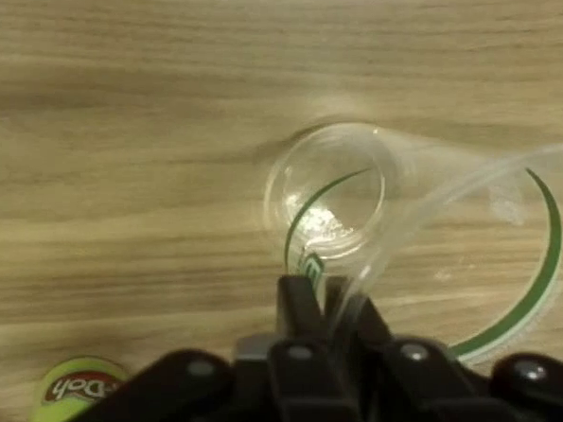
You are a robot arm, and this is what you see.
Which one is less deep in the scene, the spot at pixel (532, 371) or the spot at pixel (252, 126)?
Answer:
the spot at pixel (532, 371)
Which one is more in the foreground, the spot at pixel (35, 281) or the spot at pixel (534, 304)?
Answer:
the spot at pixel (35, 281)
What's the distance from my viewpoint to the spot at pixel (353, 126), in inches? Round it.
Answer:
10 inches
So how far away from us is the spot at pixel (508, 35) in this picture, in inches? Round it.
Answer:
10 inches
Say how far the spot at pixel (508, 35) is from the spot at pixel (532, 371). Measure in inches. Round it.
Answer:
6 inches
What's the range from the camera to the spot at pixel (316, 33), in inches? Round it.
Answer:
9 inches
